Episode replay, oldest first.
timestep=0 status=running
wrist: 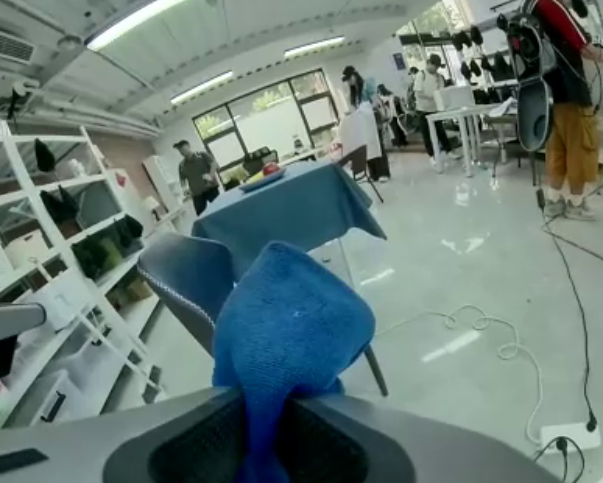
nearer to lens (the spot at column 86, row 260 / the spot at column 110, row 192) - the spot at column 86, row 260
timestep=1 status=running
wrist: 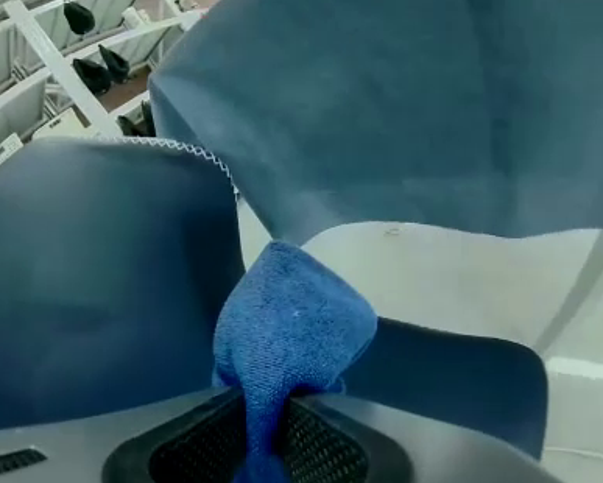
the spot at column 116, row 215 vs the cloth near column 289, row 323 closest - the cloth near column 289, row 323
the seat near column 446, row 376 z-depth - 0.19 meters
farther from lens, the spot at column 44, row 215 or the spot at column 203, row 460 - the spot at column 44, row 215
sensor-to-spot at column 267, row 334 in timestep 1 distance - 0.10 meters
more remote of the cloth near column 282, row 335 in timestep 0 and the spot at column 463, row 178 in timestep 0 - the spot at column 463, row 178 in timestep 0
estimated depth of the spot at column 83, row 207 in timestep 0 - 1.85 meters
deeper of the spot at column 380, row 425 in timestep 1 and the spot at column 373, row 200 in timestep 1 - the spot at column 373, row 200 in timestep 1
